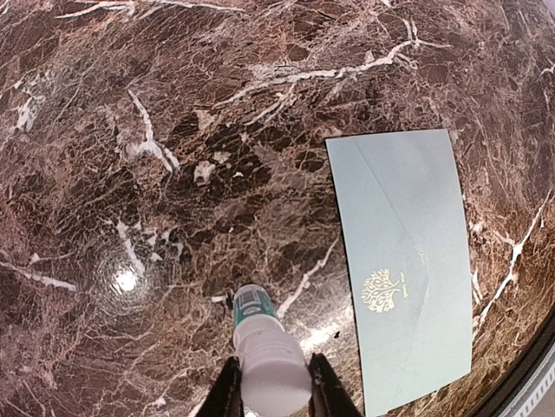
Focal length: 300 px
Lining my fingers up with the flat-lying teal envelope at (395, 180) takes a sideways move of 9 cm right.
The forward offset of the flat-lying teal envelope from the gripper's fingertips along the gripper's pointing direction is 13 cm.
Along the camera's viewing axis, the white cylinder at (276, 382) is 8 cm out.
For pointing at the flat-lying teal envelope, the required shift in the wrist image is up.
